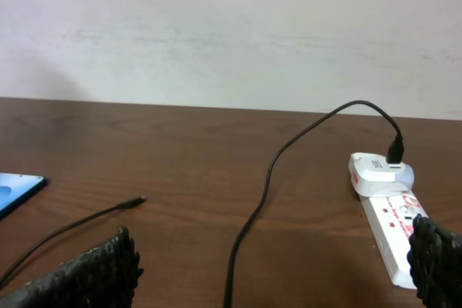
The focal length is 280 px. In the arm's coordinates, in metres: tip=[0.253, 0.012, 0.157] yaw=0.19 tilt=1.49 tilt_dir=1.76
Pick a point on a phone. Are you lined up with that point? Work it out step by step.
Phone: at (16, 186)
Going straight down, the gripper lands: below the image
Error right in the image ≈ -0.323 m
Error up in the image ≈ 0.224 m
Image right, in the arm's axes = (cos(yaw), sin(yaw)) = (cos(0.19), sin(0.19)) = (0.982, 0.189)
Image up, in the arm's axes = (-sin(yaw), cos(yaw)) = (-0.189, 0.982)
Move = error right · image right + error up · image up = -0.323 · (0.982, 0.189) + 0.224 · (-0.189, 0.982) = (-0.360, 0.159) m
New position = tip + move = (0.253, 0.012) + (-0.360, 0.159) = (-0.107, 0.171) m
Length of the move = √((-0.360)² + 0.159²) = 0.394 m
Lined up (within 0.02 m)? 0.394 ≥ 0.02, so no
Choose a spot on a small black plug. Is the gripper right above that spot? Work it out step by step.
Small black plug: at (394, 154)
Going straight down, the gripper lands: below the image
Error right in the image ≈ 0.158 m
Error up in the image ≈ 0.226 m
Image right, in the arm's axes = (cos(yaw), sin(yaw)) = (cos(0.19), sin(0.19)) = (0.982, 0.189)
Image up, in the arm's axes = (-sin(yaw), cos(yaw)) = (-0.189, 0.982)
Move = error right · image right + error up · image up = 0.158 · (0.982, 0.189) + 0.226 · (-0.189, 0.982) = (0.112, 0.252) m
New position = tip + move = (0.253, 0.012) + (0.112, 0.252) = (0.365, 0.264) m
Length of the move = √(0.112² + 0.252²) = 0.276 m
Lined up (within 0.02 m)? 0.276 ≥ 0.02, so no
